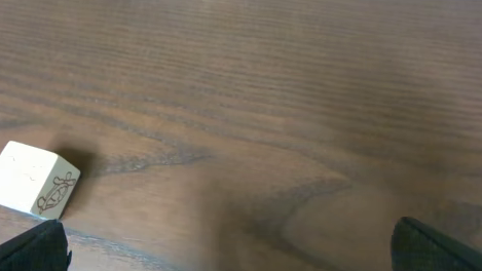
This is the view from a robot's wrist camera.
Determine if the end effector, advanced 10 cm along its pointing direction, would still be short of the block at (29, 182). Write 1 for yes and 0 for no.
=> 0
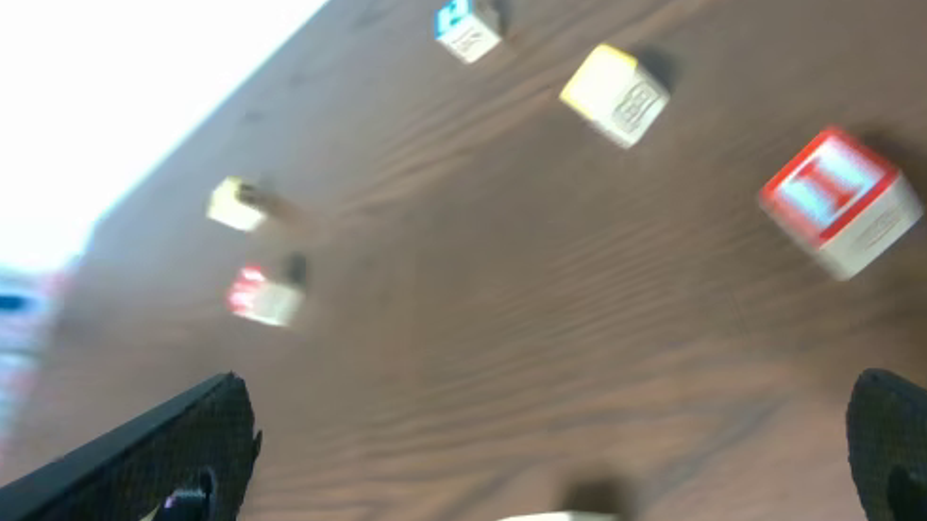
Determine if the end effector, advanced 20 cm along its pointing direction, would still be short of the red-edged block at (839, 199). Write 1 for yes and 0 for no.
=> 0
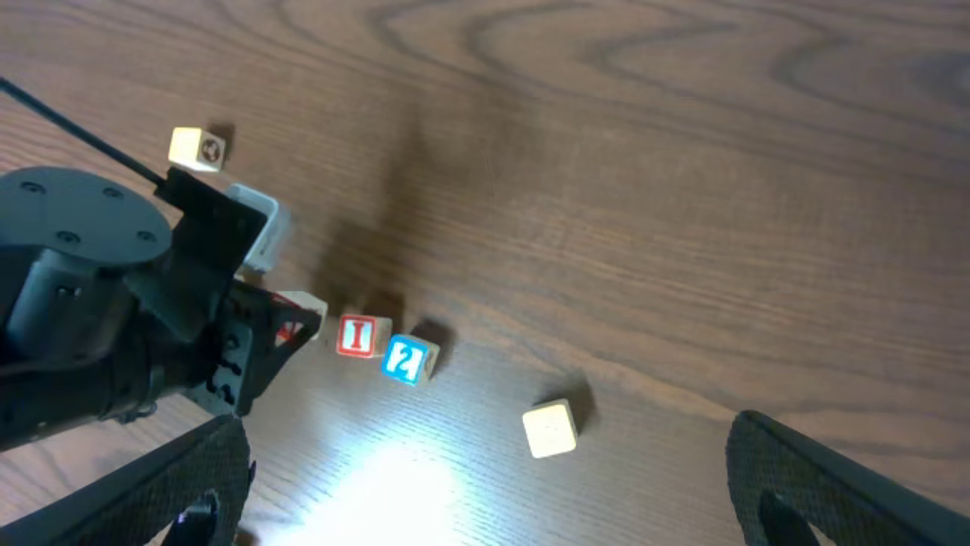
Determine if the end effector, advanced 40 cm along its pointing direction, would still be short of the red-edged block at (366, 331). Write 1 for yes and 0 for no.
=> 0
